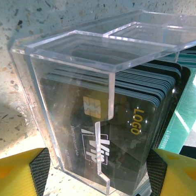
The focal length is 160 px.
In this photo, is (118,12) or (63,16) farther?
(118,12)

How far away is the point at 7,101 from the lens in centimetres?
7.9

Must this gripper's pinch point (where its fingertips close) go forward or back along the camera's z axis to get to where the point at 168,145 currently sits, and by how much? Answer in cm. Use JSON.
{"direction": "forward", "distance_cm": 2.0}

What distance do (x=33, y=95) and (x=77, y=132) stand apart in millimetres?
32

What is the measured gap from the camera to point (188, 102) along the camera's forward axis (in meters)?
0.088

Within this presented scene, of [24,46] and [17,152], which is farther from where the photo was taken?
[17,152]

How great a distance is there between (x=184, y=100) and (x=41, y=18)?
0.084 meters

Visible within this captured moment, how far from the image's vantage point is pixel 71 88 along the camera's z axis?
0.224ft

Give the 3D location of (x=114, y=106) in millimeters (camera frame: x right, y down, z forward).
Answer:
(7, 4, 67)

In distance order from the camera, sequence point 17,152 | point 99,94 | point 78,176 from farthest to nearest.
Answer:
point 78,176 → point 17,152 → point 99,94

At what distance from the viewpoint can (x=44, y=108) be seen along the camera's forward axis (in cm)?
8.9

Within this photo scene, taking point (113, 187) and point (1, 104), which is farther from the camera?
point (113, 187)

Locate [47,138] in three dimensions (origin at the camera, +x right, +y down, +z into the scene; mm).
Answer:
(-35, 28, 110)

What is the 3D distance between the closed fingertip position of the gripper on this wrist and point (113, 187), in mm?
32

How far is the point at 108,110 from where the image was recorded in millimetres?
65

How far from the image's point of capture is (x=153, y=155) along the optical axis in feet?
0.272

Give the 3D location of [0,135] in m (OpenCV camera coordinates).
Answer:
(-0.053, 0.020, 0.085)

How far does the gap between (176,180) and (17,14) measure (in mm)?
92

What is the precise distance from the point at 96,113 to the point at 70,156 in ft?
0.169

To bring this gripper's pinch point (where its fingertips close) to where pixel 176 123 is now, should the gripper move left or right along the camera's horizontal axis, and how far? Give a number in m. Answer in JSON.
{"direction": "right", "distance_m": 0.049}

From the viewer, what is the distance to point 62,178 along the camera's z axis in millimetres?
149

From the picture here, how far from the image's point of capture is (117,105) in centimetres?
6.6

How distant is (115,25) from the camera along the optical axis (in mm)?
95

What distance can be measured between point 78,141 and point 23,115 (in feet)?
0.112

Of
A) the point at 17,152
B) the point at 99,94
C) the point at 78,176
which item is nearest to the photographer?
the point at 99,94

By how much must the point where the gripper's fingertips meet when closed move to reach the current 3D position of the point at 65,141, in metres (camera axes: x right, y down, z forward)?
(-0.019, -0.007, 0.003)

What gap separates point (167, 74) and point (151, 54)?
0.013m
